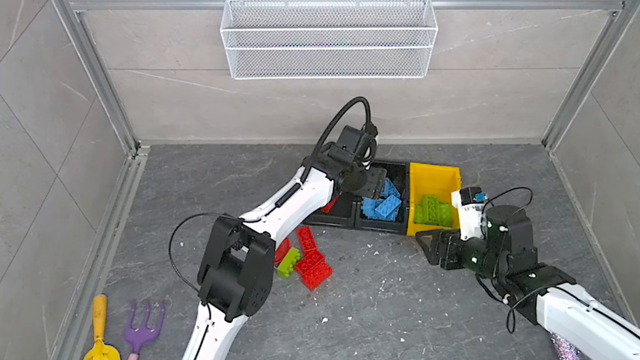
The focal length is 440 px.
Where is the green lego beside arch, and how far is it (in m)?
(291, 258), 0.971 m
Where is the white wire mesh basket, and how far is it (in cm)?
(257, 35), 91.9 cm
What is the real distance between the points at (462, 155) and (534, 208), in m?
0.23
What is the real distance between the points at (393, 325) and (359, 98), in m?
0.47
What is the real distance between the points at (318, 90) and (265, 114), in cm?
16.5
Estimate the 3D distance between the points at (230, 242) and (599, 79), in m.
0.98
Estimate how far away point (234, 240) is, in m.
0.64
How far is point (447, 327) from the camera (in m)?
0.90
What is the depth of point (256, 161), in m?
1.20
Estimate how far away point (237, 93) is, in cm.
114.6
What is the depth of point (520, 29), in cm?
100.2
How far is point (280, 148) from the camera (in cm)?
123.2
